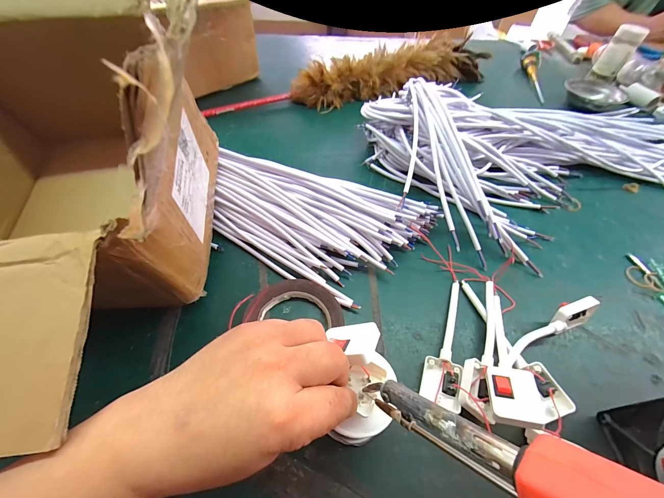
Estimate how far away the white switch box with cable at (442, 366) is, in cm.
31.3
